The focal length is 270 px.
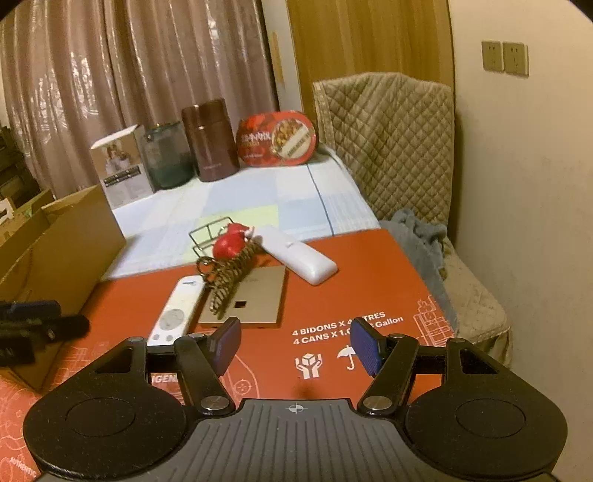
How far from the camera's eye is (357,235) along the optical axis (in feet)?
1.225

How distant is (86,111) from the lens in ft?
3.746

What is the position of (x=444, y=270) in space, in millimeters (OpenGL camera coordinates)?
(424, -39, -709)

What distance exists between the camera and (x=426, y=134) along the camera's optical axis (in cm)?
67.0

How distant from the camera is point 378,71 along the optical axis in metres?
0.617

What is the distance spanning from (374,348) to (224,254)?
0.265m

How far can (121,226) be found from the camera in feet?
1.737

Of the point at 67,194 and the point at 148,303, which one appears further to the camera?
the point at 67,194

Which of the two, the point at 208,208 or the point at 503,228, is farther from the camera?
the point at 503,228

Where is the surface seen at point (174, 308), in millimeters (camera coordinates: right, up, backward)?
(-139, -59, -291)

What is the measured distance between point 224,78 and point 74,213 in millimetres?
1237

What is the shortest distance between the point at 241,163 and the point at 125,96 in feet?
3.532

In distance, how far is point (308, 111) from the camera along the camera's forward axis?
2.216 ft

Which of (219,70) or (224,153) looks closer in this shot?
(224,153)

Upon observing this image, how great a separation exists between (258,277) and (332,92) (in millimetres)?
531

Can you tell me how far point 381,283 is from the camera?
0.295 meters

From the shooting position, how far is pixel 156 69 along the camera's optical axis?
3.721ft

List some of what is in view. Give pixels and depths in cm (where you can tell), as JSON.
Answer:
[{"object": "quilted chair", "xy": [393, 148], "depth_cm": 69.1}, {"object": "flat tan card", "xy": [256, 300], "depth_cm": 29.3}, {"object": "grey cloth", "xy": [419, 237]}, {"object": "longer white remote", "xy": [300, 256], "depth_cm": 32.9}]
